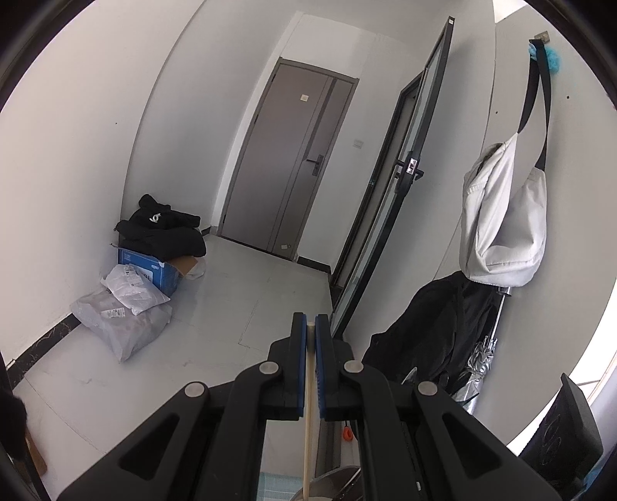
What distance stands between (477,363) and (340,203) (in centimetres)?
202.4

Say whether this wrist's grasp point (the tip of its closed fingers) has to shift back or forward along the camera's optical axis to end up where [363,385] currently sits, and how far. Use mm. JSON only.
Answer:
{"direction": "back", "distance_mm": 67}

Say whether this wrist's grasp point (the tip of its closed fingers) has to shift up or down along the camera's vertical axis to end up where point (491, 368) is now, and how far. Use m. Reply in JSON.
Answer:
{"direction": "down", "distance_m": 0.172}

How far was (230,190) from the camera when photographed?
2169mm

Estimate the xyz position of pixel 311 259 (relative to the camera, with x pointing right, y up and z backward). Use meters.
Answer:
(0.035, 0.037, -2.408)

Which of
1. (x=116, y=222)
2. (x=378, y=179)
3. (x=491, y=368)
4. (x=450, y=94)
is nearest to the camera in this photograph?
(x=491, y=368)

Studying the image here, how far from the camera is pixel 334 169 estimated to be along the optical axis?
6.895 feet

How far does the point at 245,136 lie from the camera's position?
1980 mm

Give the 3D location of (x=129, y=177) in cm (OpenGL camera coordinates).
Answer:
(-83.6, 40.3, -83.2)

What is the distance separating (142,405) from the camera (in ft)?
1.762

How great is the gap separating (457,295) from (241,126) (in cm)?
225.0

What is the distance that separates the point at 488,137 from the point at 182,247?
1.326 m

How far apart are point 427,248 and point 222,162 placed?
1895 millimetres

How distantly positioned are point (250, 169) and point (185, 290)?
138.4 cm

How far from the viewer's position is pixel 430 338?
367 millimetres

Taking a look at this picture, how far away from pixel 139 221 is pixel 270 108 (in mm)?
1716

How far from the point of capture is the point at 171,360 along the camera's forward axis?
0.784 meters

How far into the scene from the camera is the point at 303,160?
6.849 feet

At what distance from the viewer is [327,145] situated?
203.4 centimetres

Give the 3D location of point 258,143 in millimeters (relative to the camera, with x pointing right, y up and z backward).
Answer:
(-468, 1139, -2040)

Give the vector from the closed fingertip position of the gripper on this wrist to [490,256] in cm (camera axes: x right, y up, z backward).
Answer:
(29.6, 4.6, -17.1)

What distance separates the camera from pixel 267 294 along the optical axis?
1.598 m

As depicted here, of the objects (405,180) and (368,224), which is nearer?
(405,180)

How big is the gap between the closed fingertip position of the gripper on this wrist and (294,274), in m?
1.985

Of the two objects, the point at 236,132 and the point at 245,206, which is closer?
the point at 236,132

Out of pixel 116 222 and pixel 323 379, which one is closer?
pixel 323 379

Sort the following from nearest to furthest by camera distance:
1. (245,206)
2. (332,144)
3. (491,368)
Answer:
(491,368) → (332,144) → (245,206)
